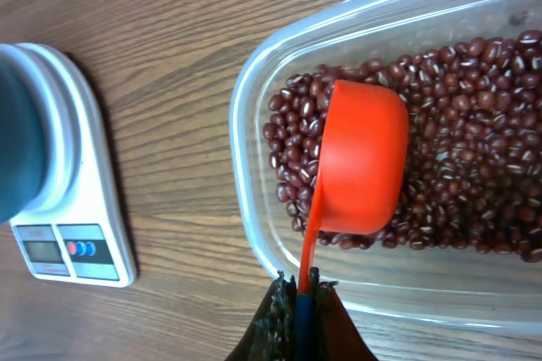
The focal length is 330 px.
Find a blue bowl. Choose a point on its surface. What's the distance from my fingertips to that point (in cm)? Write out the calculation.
Where the fingertips would meet: pixel (310, 298), depth: about 9.5 cm
Blue bowl: pixel (18, 135), depth: about 23.0 cm
Ahead = object depth - fingertip depth = 23.0 - 9.5 = 13.5 cm
Right of the fingertips: about -20.9 cm
Down from the fingertips: about -6.6 cm
Distance = sqrt(ahead^2 + right^2 + down^2) = sqrt(13.5^2 + (-20.9)^2 + (-6.6)^2) = 25.7 cm
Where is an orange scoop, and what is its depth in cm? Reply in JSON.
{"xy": [361, 159], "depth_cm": 11.6}
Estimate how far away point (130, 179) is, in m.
0.280
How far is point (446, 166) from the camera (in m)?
0.155
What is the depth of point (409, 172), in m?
0.160
